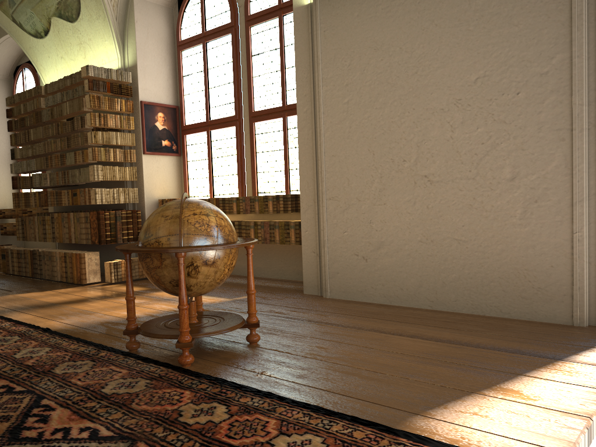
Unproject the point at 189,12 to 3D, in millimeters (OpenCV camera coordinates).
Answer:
(-2091, -4263, 9940)

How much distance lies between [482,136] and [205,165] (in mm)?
5815

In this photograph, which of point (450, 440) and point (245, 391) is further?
point (245, 391)

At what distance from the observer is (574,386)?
3.50m

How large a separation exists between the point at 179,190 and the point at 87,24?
11.8ft

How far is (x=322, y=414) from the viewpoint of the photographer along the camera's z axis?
3.12 meters

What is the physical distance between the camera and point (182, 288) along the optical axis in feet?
13.8

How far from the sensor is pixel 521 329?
502cm

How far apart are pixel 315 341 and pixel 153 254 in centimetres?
169

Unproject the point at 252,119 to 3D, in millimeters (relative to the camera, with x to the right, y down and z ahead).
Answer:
(-795, -1988, 8982)

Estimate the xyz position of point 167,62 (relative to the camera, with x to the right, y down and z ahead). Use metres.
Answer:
(-2.57, -3.37, 10.16)

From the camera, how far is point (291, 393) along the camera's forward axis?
355 cm

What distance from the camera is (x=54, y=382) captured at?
390 cm

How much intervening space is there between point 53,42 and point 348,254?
8325 millimetres

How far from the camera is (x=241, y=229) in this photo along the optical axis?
853 centimetres

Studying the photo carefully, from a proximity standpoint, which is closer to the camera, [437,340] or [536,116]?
[437,340]

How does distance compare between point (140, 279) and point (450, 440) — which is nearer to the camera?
point (450, 440)

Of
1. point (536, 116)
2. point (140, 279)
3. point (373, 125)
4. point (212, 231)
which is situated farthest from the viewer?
point (140, 279)

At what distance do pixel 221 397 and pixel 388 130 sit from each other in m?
3.98

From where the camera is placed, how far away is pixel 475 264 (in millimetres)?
5671

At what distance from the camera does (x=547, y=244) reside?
5181mm

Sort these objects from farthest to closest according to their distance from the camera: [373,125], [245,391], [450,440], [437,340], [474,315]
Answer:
[373,125] → [474,315] → [437,340] → [245,391] → [450,440]

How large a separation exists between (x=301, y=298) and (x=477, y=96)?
3.36 metres
